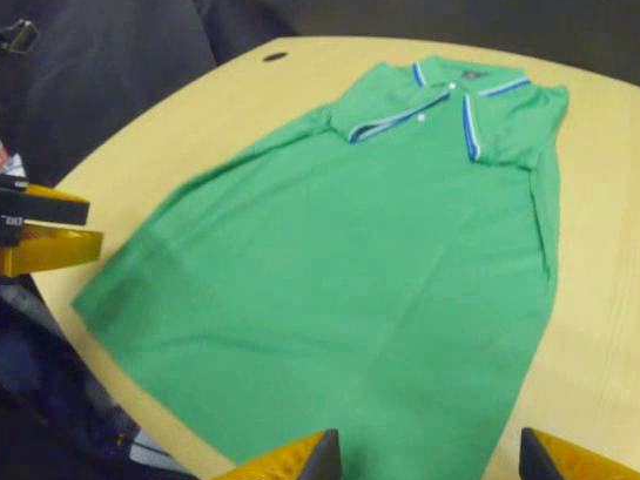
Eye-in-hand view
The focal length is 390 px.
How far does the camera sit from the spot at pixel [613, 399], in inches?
Approx. 6.3 in.

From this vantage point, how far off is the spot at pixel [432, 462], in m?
Approx. 0.172 m.

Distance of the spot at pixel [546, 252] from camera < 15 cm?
No.

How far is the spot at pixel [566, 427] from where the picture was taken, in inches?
Approx. 6.3 in.

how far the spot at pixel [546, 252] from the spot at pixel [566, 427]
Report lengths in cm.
Approx. 14.8 cm.

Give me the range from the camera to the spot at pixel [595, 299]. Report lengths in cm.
Approx. 20.9 cm.

